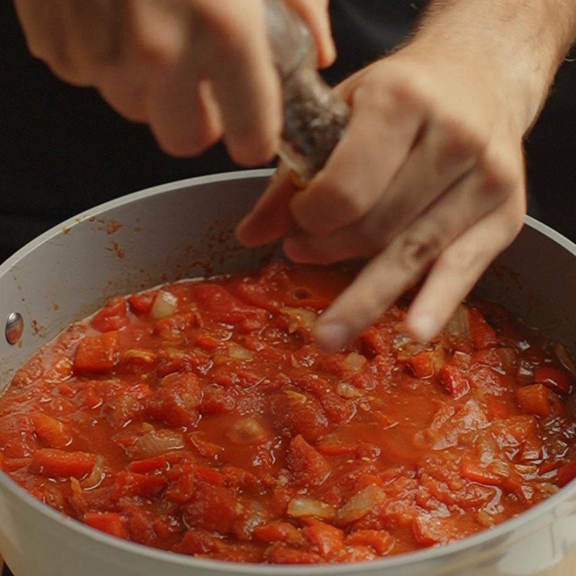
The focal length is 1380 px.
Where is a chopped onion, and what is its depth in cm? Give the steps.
Location: (155, 444)
Endpoints: (126, 452), (181, 436)
Apparent size = √((181 − 126)² + (452 − 436)²) = 57 px
Actual size ≈ 2.2 cm
Depth = focal length × actual size / apparent size = 1380 × 2.2 / 57 = 53.3 cm
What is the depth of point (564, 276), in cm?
58.1
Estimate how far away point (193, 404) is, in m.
0.542
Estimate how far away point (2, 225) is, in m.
0.664
